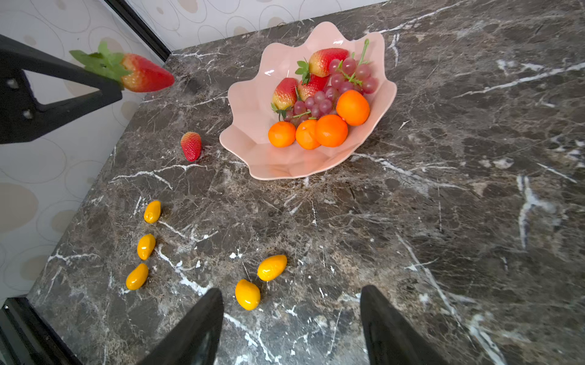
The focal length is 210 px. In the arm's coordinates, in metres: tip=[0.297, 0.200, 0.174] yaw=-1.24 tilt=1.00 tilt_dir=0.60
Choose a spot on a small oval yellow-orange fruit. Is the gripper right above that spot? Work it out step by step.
Small oval yellow-orange fruit: pixel (273, 265)
Going straight down, the gripper lands at: (346, 294)
Offset right in the picture ≈ -0.080 m
Offset up in the picture ≈ 0.031 m
Picture right, in the arm's axes = (cos(yaw), sin(yaw)) = (cos(-1.24), sin(-1.24)) = (0.325, -0.946)
Picture up, in the arm's axes = (-sin(yaw), cos(yaw)) = (0.946, 0.325)
Move = offset right · picture right + offset up · picture up = -0.080 · (0.325, -0.946) + 0.031 · (0.946, 0.325) = (0.003, 0.086) m
New position = tip + move = (0.297, 0.200) + (0.003, 0.086) = (0.300, 0.286) m
Distance to move = √(0.003² + 0.086²) = 0.086 m
Lined up (within 0.02 m)? 0.086 ≥ 0.02, so no
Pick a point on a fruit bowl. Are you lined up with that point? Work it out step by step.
Fruit bowl: pixel (273, 162)
Going straight down, the gripper lands at: (346, 294)
Offset right in the picture ≈ -0.079 m
Offset up in the picture ≈ 0.160 m
Picture right, in the arm's axes = (cos(yaw), sin(yaw)) = (cos(-1.24), sin(-1.24)) = (0.325, -0.946)
Picture up, in the arm's axes = (-sin(yaw), cos(yaw)) = (0.946, 0.325)
Move = offset right · picture right + offset up · picture up = -0.079 · (0.325, -0.946) + 0.160 · (0.946, 0.325) = (0.126, 0.127) m
New position = tip + move = (0.297, 0.200) + (0.126, 0.127) = (0.423, 0.327) m
Distance to move = √(0.126² + 0.127²) = 0.179 m
Lined up (within 0.02 m)? 0.179 ≥ 0.02, so no
